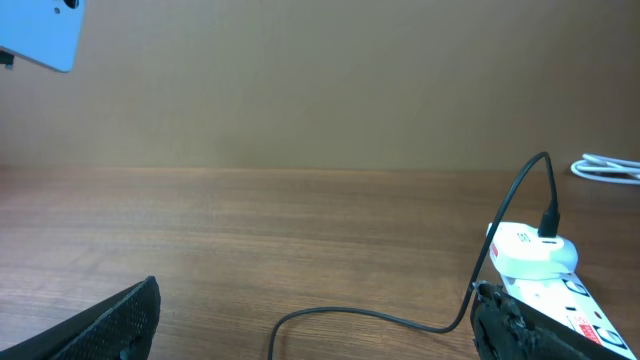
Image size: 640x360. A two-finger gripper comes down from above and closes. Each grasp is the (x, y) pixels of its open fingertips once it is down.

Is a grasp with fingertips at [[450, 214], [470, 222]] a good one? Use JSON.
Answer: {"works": false, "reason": "misses"}

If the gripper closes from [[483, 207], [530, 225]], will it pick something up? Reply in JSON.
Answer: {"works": true}

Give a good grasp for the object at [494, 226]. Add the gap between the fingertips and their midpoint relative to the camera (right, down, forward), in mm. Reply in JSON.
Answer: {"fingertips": [[490, 214], [517, 224]], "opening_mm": 27, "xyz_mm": [196, 42, 338]}

